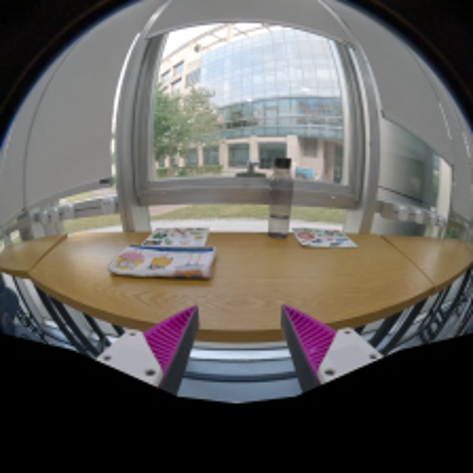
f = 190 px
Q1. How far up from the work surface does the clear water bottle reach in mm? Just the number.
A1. 236

